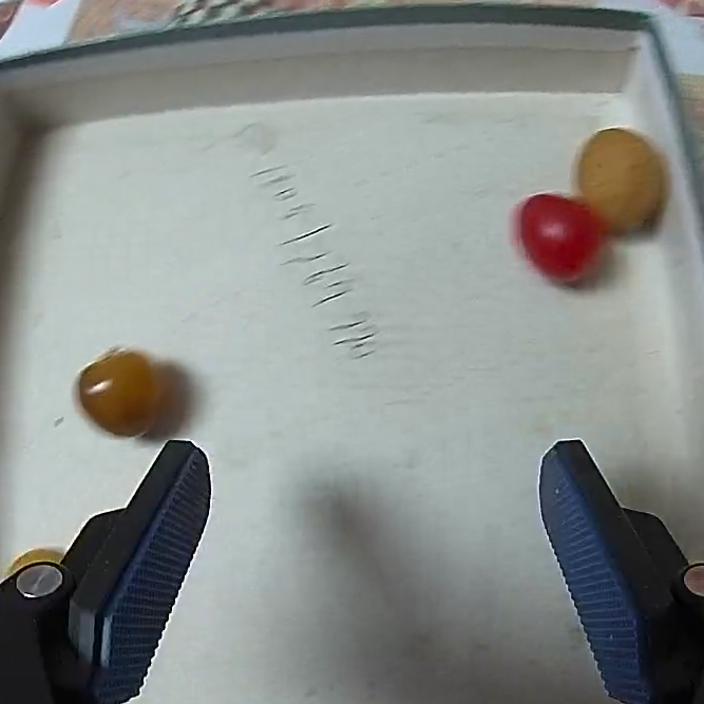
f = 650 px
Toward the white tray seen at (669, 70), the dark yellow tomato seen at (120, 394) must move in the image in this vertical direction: up.
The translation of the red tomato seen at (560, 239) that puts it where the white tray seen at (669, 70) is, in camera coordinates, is 0.035 metres right, 0.047 metres up and 0.003 metres forward.
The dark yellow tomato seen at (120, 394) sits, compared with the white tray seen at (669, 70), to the left in the photo.
